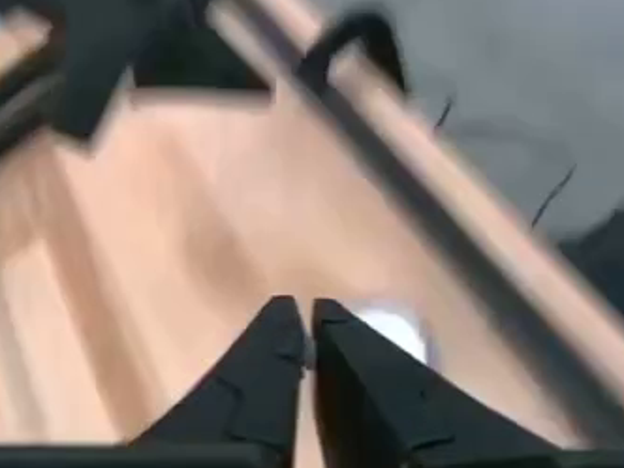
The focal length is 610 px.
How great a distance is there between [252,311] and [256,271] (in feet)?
0.087

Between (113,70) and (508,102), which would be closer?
(113,70)

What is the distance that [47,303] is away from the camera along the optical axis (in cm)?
43.4

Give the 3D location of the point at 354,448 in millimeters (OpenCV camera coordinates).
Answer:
(5, 27, 79)

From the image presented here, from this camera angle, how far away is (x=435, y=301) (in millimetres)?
358

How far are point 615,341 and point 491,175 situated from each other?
3.401 ft

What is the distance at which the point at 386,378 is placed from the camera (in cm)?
7.6

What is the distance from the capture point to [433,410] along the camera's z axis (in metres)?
0.068

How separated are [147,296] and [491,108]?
114.3cm

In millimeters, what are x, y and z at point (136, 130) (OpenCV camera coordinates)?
(-142, -83, 480)

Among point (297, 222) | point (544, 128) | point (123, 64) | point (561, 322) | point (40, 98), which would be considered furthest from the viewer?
point (544, 128)

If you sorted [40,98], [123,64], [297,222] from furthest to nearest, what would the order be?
[40,98], [297,222], [123,64]

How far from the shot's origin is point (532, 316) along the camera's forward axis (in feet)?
1.074

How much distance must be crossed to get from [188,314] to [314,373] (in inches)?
12.25

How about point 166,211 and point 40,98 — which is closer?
point 166,211

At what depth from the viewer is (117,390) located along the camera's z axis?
390 mm

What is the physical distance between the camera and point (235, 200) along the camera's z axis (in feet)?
1.393

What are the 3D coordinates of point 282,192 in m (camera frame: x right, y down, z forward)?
(-0.021, -0.028, 0.416)

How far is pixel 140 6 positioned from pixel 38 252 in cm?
28.4

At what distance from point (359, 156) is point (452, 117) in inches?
41.63

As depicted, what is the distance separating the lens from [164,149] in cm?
46.3

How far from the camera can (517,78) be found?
1403mm

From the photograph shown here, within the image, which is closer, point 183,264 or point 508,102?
point 183,264
